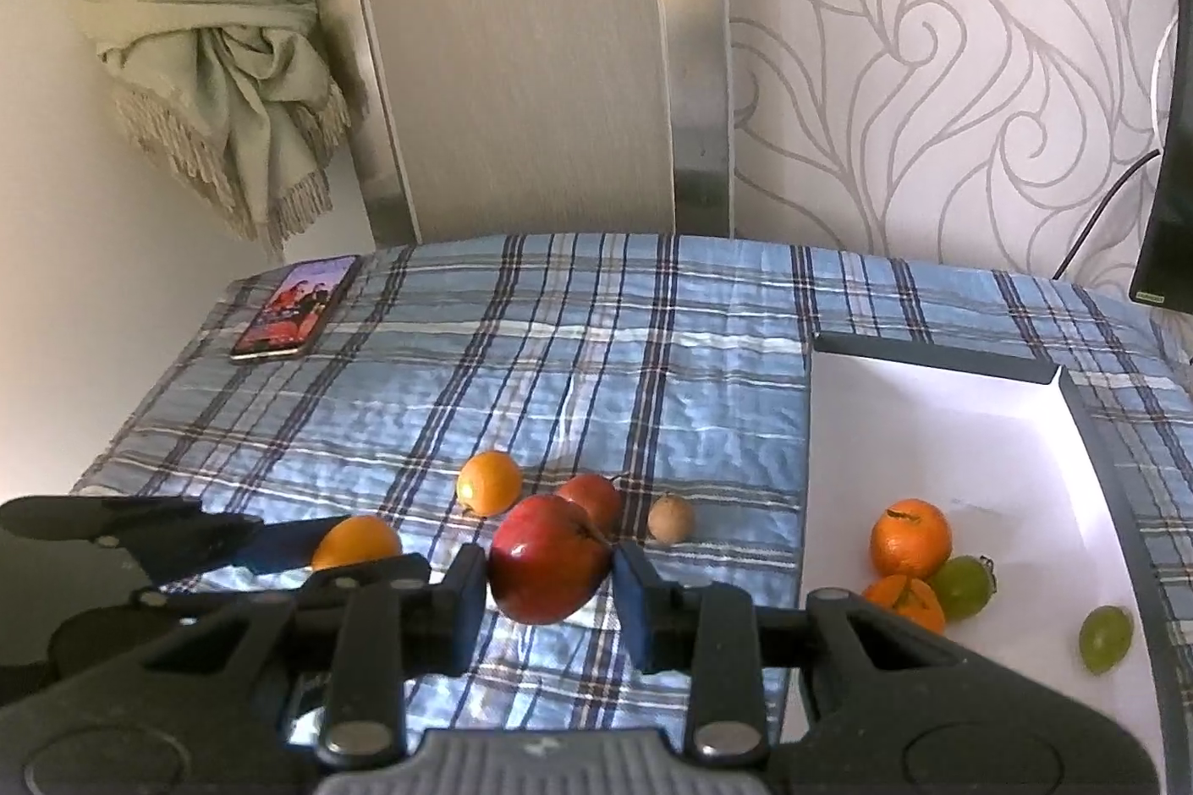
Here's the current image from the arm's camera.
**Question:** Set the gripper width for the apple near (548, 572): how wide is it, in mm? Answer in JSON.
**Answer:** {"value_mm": 29}

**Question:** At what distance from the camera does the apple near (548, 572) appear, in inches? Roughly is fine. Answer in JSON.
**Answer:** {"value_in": 5}

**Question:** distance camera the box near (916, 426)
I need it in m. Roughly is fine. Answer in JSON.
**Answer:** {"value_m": 0.32}

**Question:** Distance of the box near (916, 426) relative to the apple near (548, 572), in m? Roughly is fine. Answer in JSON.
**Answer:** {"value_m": 0.28}

